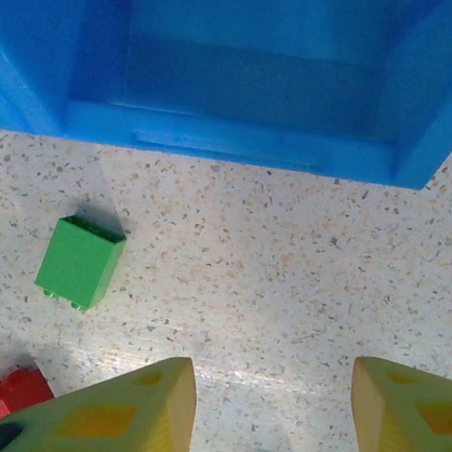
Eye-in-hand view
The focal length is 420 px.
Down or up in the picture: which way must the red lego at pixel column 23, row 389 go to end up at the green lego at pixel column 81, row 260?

up

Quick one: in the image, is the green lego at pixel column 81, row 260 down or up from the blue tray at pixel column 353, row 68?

down

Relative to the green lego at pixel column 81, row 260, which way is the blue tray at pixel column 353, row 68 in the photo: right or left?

right

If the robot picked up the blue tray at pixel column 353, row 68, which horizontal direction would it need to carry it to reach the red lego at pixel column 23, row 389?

left

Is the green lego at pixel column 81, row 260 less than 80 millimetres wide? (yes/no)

yes

